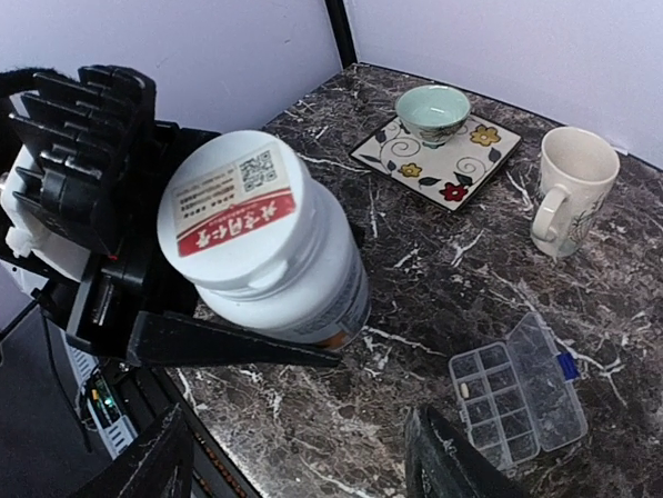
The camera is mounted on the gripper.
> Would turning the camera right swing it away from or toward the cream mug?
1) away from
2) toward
2
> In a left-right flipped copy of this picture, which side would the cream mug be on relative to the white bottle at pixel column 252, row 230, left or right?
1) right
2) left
2
